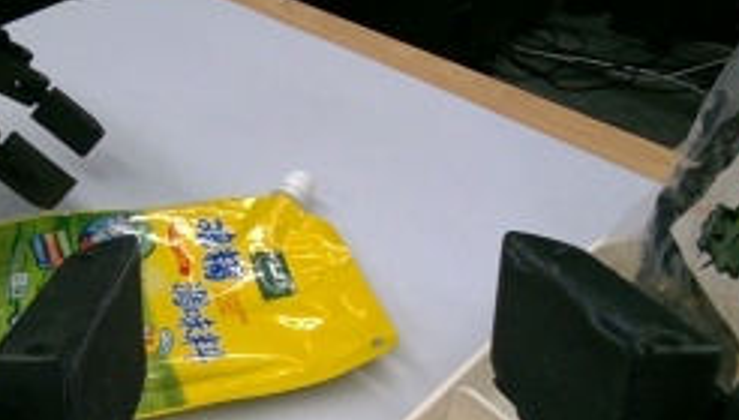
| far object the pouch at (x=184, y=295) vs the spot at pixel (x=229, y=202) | the spot at pixel (x=229, y=202) |
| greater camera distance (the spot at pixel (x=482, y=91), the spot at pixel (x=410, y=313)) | the spot at pixel (x=482, y=91) |
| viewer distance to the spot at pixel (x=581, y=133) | 51.6 cm |
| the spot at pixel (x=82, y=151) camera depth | 37.7 cm |
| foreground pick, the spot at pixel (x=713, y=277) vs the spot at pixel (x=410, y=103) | the spot at pixel (x=713, y=277) |
